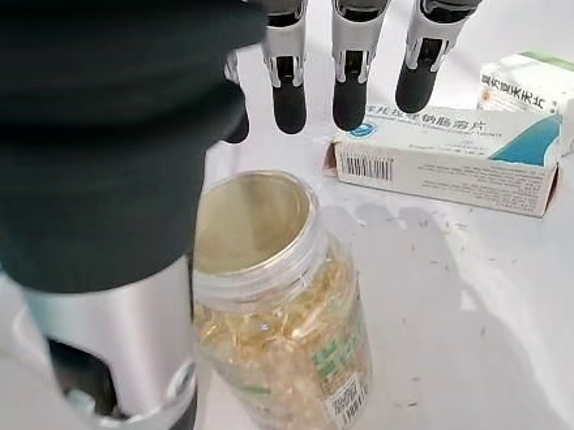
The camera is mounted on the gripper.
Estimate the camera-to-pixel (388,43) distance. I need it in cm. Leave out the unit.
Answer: 27.7
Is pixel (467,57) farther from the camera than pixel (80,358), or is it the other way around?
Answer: pixel (467,57)
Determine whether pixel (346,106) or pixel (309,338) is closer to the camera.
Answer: pixel (309,338)
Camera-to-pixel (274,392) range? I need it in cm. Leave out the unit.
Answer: 12.3
